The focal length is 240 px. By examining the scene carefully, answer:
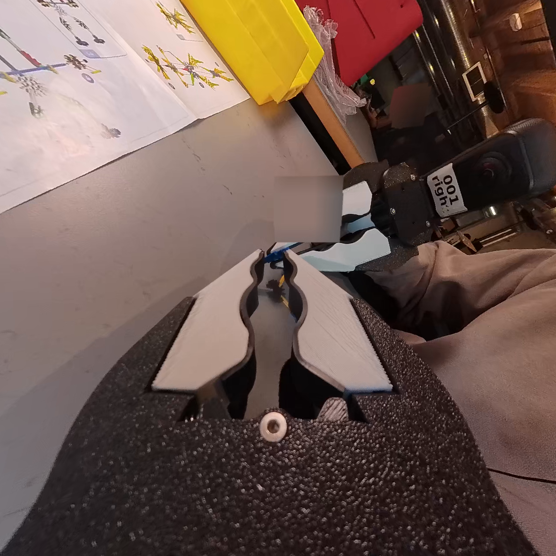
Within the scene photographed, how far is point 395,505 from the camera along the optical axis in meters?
0.04

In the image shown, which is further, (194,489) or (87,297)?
(87,297)

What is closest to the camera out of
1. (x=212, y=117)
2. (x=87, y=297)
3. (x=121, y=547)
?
(x=121, y=547)

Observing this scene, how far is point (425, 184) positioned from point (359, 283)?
17.2cm

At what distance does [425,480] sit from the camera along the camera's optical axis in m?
0.04

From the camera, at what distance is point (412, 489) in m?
0.04

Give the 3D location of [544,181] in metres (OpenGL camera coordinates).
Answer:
(0.154, 0.057, -0.137)

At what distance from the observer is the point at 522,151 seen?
13.6cm

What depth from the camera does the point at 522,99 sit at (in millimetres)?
4239

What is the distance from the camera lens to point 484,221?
4.82 m

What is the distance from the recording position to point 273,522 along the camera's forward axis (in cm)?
4.0

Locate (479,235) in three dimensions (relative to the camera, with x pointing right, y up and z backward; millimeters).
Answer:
(4115, 900, -4851)

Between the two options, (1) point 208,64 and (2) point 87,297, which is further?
(1) point 208,64

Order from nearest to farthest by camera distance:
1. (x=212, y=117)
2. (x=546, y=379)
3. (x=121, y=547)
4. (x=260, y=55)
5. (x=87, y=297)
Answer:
(x=121, y=547), (x=87, y=297), (x=546, y=379), (x=212, y=117), (x=260, y=55)

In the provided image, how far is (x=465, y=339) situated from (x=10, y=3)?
1.518 ft

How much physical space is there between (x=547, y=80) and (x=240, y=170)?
6.13 meters

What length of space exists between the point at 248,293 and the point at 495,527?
85 mm

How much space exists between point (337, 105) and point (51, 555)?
69.1 cm

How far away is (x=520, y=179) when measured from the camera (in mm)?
142

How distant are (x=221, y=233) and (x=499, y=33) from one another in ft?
22.68

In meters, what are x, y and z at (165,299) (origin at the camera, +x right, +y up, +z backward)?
(-0.068, -0.012, -0.142)

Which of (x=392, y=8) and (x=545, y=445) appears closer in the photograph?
(x=545, y=445)

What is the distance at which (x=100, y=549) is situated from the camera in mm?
37
